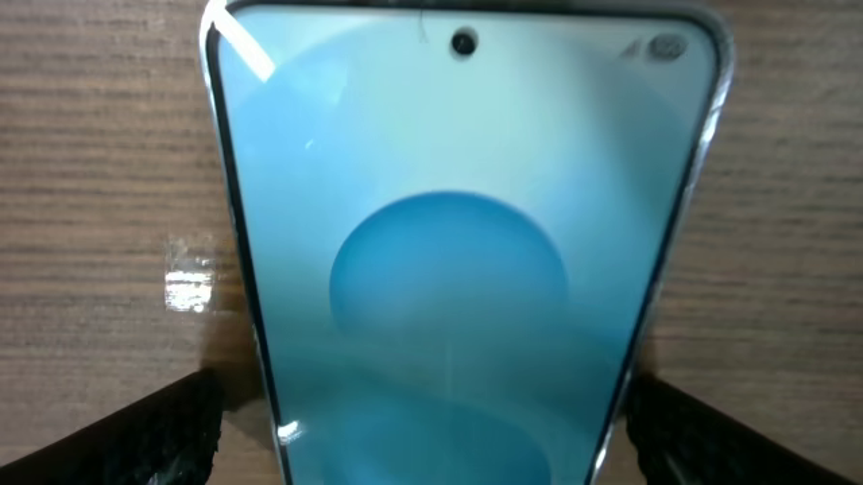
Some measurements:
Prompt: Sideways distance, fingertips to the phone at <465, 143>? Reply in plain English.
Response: To line the gripper up with the phone at <465, 143>, it needs to move 0.2 inches right.

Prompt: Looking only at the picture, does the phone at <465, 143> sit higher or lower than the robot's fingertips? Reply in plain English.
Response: In the picture, the phone at <465, 143> appears higher than the robot's fingertips.

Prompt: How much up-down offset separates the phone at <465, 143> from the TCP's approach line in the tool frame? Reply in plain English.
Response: The vertical component of the phone at <465, 143>'s offset from the gripper axis, in the wrist image, is 2.3 inches up.

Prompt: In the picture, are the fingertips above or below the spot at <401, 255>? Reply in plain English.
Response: In the picture, the fingertips are below the spot at <401, 255>.

